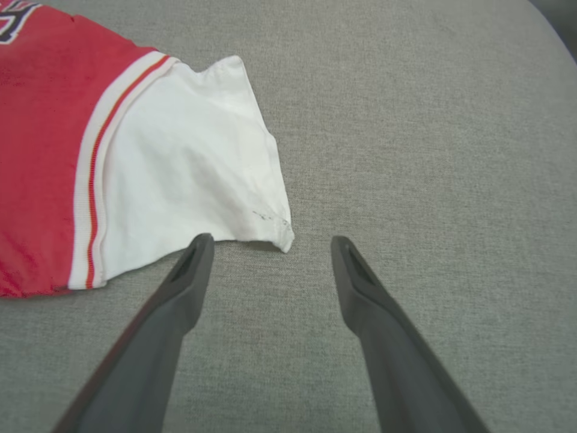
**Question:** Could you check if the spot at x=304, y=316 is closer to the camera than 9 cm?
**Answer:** no

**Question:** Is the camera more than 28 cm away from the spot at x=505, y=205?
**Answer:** no

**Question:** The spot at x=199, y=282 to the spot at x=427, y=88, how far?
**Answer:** 22.4 cm

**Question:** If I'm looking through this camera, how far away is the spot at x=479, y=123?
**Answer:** 22.0 cm

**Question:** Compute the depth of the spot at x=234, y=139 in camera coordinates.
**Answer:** 16.9 cm

